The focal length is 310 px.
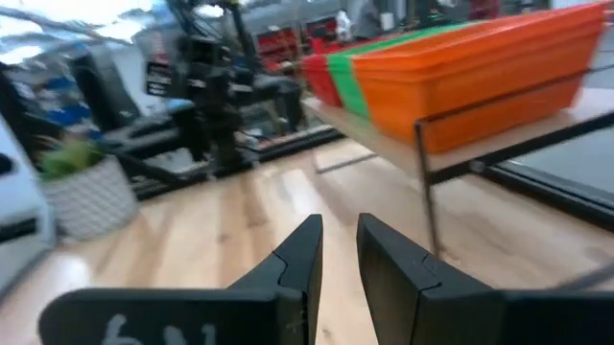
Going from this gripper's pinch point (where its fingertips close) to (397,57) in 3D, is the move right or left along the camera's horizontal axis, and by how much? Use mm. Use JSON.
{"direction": "right", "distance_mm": 44}

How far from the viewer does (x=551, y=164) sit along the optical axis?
0.449 metres

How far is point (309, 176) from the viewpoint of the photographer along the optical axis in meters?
0.667

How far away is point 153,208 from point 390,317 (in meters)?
0.722

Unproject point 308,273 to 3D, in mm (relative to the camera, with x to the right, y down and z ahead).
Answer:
(-1, 21, 67)

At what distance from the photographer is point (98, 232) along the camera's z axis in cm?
61.4

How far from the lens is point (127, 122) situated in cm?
199.3

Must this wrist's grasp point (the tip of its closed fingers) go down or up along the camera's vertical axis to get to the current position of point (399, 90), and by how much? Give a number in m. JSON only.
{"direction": "up", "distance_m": 0.078}

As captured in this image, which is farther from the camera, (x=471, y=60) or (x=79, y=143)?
(x=79, y=143)

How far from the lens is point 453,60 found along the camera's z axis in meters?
0.186

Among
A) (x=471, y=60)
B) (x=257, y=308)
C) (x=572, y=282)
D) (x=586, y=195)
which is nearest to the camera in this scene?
(x=257, y=308)

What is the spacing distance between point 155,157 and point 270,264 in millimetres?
1238

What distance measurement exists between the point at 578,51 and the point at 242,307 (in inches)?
10.87

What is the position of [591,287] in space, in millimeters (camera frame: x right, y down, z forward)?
(248, 100, 274)

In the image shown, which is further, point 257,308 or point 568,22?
point 568,22

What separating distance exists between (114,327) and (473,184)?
1.700 ft

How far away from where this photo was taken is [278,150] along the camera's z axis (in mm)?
837

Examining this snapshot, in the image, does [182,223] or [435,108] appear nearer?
[435,108]

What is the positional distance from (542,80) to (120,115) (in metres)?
2.224

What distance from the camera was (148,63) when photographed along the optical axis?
521 millimetres

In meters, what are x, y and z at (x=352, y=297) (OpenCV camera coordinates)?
(0.043, 0.129, 0.325)

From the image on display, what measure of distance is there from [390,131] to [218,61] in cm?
40.1

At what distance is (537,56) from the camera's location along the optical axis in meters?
0.203

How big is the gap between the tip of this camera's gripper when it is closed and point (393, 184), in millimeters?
452

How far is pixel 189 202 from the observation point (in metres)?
0.681

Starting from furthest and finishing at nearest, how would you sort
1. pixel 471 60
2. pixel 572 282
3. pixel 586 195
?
1. pixel 586 195
2. pixel 572 282
3. pixel 471 60

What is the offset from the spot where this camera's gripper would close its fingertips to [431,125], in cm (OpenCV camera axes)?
(6.7, -5.1, 9.2)
